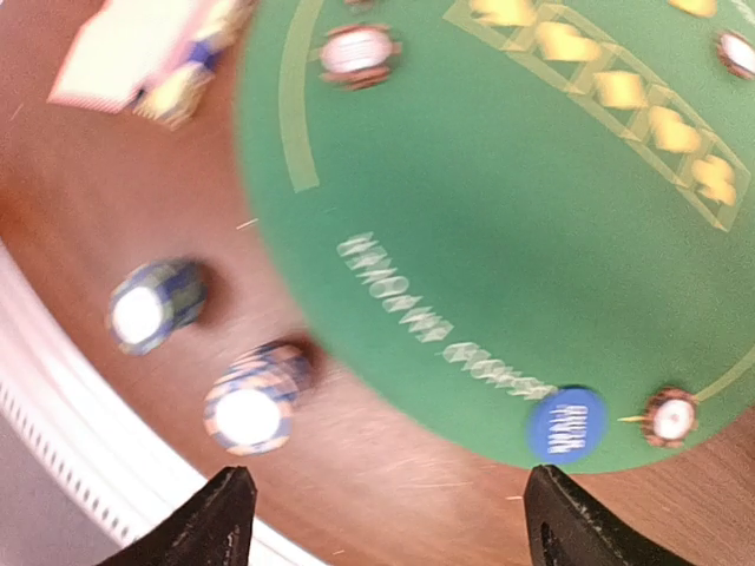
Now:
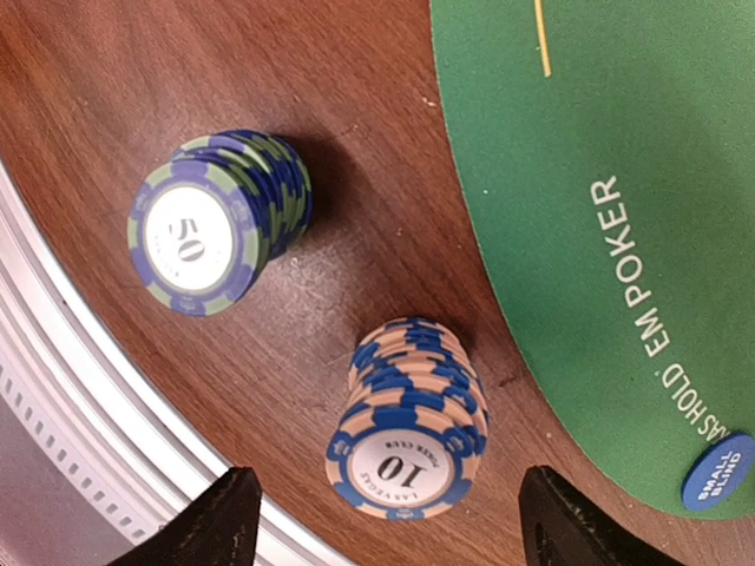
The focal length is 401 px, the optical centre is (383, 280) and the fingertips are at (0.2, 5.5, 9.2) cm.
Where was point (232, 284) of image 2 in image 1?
[161, 333]
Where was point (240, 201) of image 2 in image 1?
[161, 290]
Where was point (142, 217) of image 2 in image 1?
[113, 311]
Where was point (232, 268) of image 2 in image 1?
[160, 325]
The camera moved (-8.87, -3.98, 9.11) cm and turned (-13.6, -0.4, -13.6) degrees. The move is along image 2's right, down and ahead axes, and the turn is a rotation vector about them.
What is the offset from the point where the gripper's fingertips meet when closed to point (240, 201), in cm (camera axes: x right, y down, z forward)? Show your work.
Same point in image 1: (161, 290)
Lens distortion: too large to triangulate
Depth by eye ≈ 8.6 cm
Right of the camera ≈ -3.3 cm
Down from the camera ≈ -1.8 cm
Offset = (right, down, depth) - fingertips = (-3.3, -1.8, 8.6) - (0.2, 5.5, 9.2) = (-3.5, -7.3, -0.6) cm
Is that point where the fingertips would close? no
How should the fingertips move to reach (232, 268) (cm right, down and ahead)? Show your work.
Same point in image 1: (160, 325)
Lens distortion: too large to triangulate
Depth by eye ≈ 9.0 cm
Right of the camera = (x - centre x) * depth / focal length = (232 - 383) * 9.0 / 401 = -3.4 cm
Down from the camera = (y - centre y) * depth / focal length = (268 - 280) * 9.0 / 401 = -0.3 cm
Offset = (right, down, depth) - fingertips = (-3.4, -0.3, 9.0) - (0.2, 5.5, 9.2) = (-3.6, -5.8, -0.2) cm
Is that point where the fingertips would close? no
